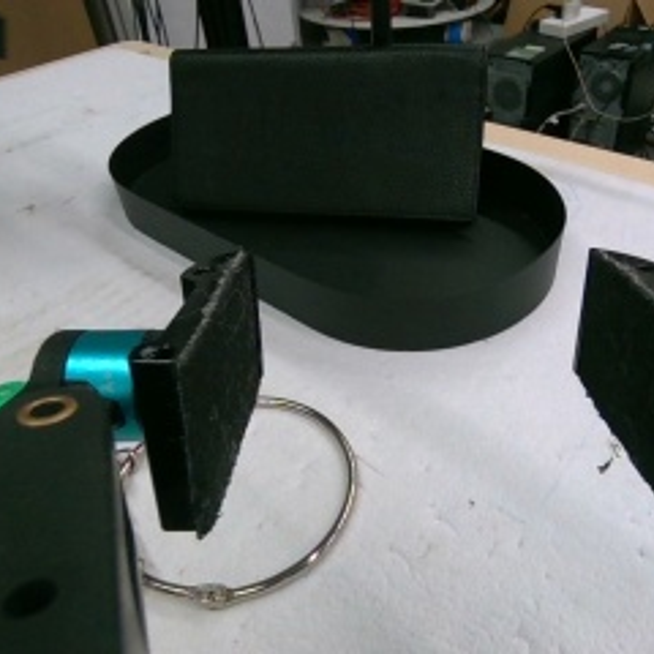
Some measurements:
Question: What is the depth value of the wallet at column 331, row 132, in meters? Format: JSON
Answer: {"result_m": 0.334}

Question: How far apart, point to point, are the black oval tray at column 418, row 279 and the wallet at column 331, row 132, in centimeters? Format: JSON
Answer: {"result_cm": 10.2}

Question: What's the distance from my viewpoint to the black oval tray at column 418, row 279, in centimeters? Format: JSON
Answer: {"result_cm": 30.5}

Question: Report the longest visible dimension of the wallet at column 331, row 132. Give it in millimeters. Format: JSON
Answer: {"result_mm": 182}

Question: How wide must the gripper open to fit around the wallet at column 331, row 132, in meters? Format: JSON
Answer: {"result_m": 0.090}

